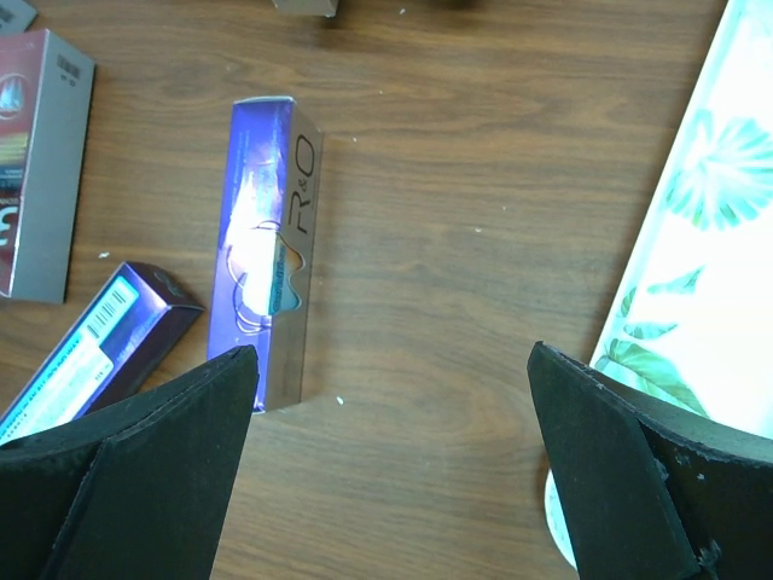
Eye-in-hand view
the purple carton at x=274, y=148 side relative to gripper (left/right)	left
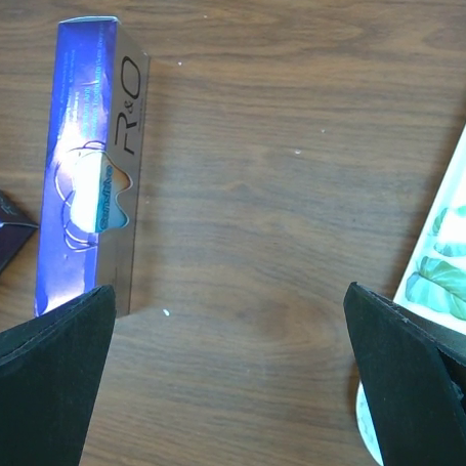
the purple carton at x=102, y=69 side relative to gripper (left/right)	left
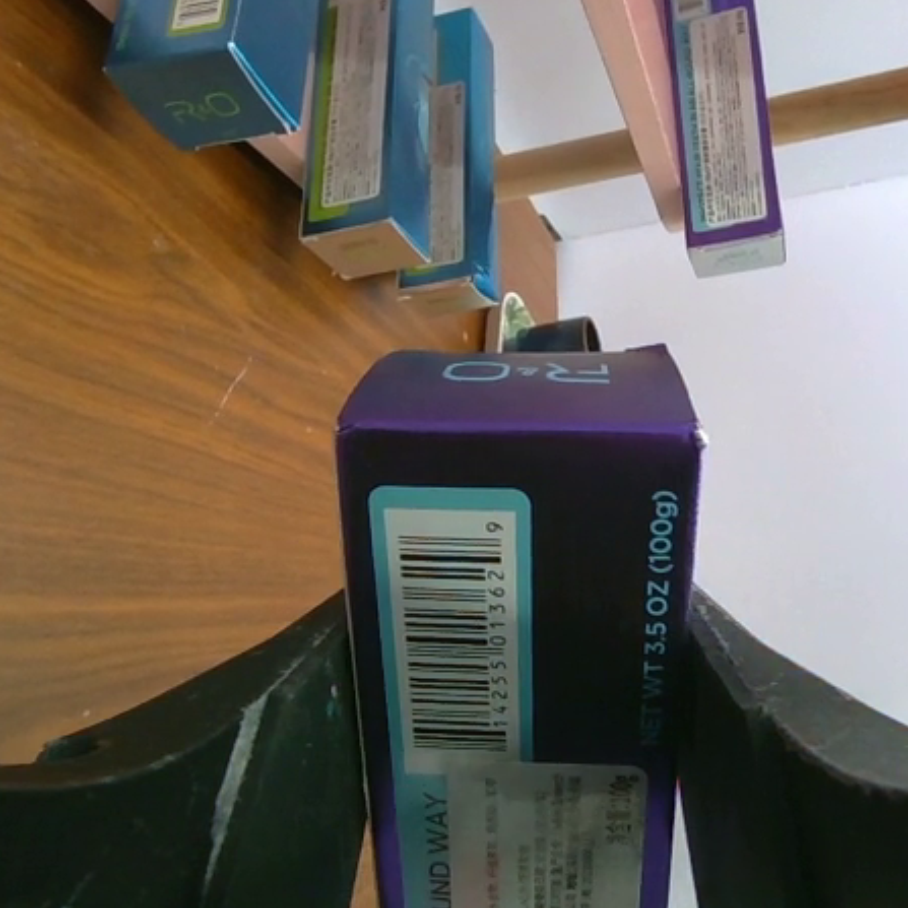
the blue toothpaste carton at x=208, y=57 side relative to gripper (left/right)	left
